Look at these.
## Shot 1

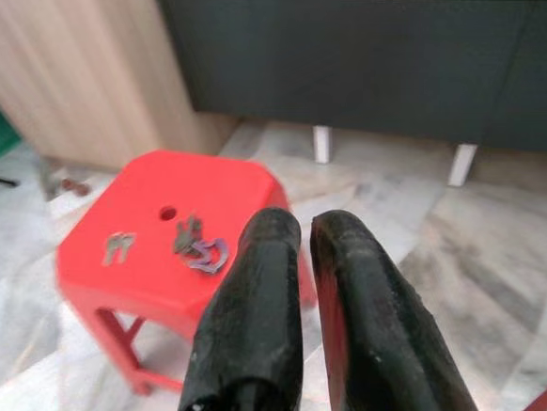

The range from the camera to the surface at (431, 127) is 88 centimeters.
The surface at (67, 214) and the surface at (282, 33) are 84 centimeters apart.
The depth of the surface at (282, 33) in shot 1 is 85 centimeters.
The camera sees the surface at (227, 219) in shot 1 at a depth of 51 centimeters.
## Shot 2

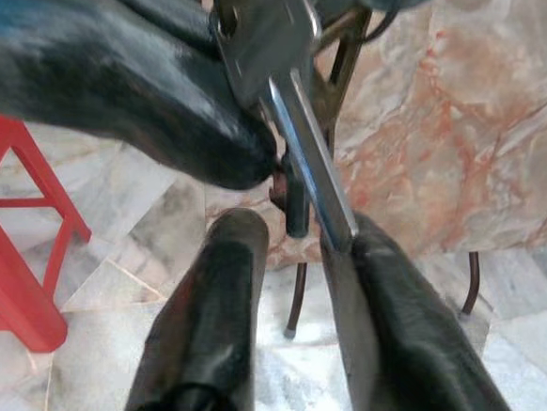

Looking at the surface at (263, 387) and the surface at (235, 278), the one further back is the surface at (263, 387).
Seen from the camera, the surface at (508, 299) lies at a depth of 102 centimeters.
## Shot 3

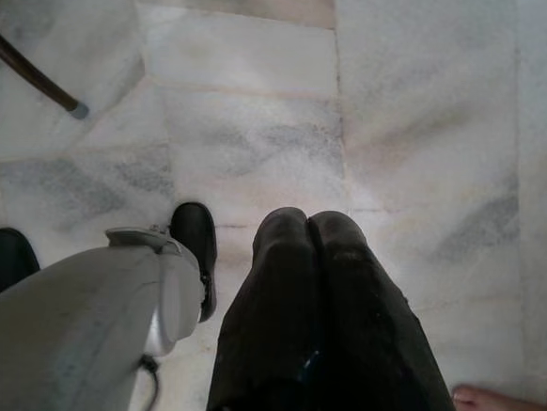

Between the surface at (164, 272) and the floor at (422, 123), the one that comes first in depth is the surface at (164, 272).
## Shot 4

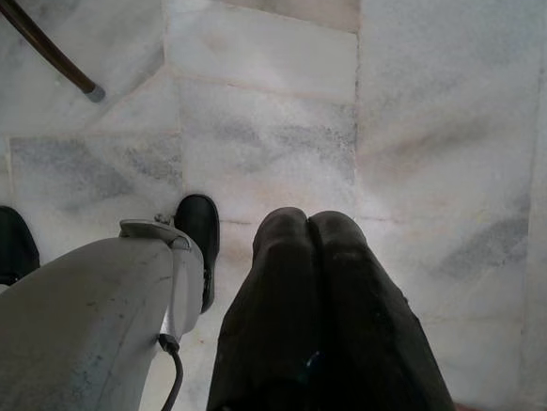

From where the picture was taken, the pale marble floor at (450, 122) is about 64 centimeters away.
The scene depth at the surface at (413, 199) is 64 centimeters.
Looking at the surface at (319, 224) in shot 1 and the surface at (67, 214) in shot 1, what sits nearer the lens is the surface at (319, 224) in shot 1.
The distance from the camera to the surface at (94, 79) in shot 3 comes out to 58 centimeters.
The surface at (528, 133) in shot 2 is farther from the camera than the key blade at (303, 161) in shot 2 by 53 centimeters.
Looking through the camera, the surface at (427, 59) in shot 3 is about 63 centimeters away.
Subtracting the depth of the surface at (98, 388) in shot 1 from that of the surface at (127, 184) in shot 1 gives -24 centimeters.
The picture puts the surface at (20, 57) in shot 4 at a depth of 58 centimeters.
